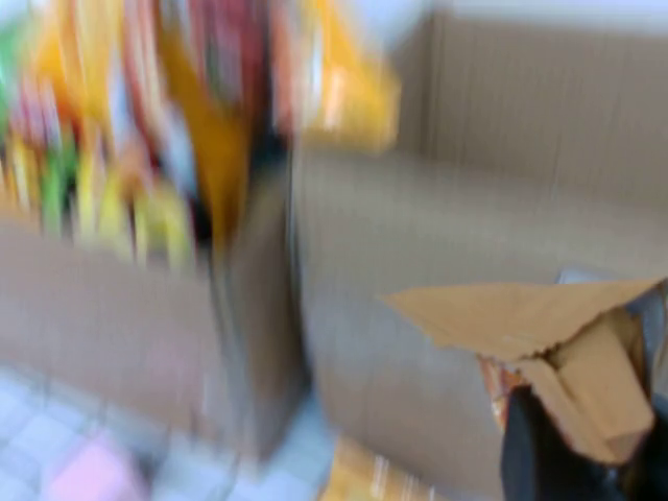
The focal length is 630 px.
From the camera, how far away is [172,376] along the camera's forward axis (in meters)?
0.318

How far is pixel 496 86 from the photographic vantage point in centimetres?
36.9

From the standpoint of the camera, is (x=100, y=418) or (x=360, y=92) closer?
(x=360, y=92)

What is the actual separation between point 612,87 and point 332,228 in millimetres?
186

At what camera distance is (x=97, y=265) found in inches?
11.23

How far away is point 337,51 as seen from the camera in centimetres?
25.2

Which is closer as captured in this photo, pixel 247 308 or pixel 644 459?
pixel 644 459

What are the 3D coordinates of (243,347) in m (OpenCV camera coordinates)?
(-0.042, 0.039, 0.298)

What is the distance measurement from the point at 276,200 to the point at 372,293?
0.203ft

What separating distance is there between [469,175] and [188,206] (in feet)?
0.695

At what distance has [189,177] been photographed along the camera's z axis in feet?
0.855

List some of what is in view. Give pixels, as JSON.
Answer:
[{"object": "tan crumpled packet", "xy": [532, 317]}]

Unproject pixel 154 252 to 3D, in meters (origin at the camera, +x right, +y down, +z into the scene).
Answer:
(-0.075, -0.005, 0.270)

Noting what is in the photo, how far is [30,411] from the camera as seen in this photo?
0.408 metres

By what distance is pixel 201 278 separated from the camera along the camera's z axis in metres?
0.267

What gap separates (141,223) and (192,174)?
3.3 centimetres

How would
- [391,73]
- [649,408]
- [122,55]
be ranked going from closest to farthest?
[649,408] < [122,55] < [391,73]

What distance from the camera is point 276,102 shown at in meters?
0.281
